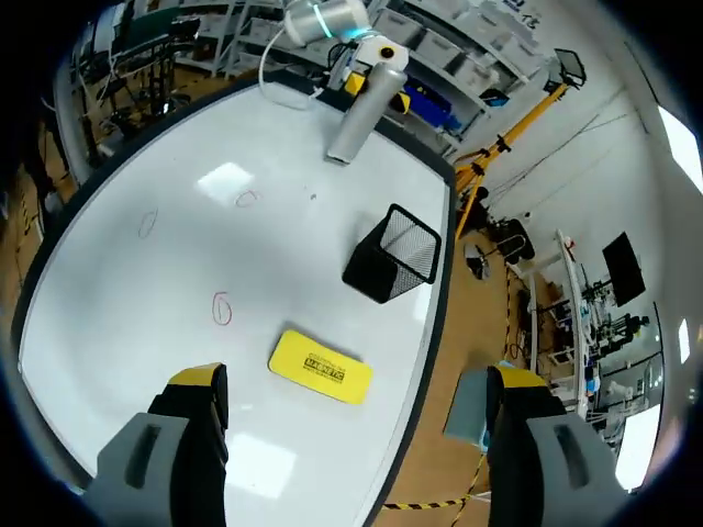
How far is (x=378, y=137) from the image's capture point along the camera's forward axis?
514 millimetres

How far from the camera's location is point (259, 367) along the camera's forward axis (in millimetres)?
218

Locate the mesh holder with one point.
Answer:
[395,254]

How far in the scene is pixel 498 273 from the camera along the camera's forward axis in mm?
2011

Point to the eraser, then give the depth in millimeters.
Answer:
(321,368), 223 millimeters

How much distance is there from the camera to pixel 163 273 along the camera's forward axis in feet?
0.658

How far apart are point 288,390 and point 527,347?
2.543 metres

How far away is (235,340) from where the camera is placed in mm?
217

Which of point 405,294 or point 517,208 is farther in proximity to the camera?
point 517,208

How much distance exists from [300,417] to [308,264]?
18.9 cm

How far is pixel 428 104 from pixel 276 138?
1.485 metres

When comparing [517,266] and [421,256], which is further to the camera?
[517,266]

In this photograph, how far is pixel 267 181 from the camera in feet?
1.037

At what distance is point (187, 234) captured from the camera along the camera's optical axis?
232 mm

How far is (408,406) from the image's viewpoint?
272 millimetres

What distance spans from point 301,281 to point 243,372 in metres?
0.131

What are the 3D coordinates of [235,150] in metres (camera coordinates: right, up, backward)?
(-0.203, 0.196, -0.311)

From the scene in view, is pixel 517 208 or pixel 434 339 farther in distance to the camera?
pixel 517 208

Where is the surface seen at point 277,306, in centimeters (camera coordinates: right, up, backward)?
(-9.2, -4.4, -25.5)
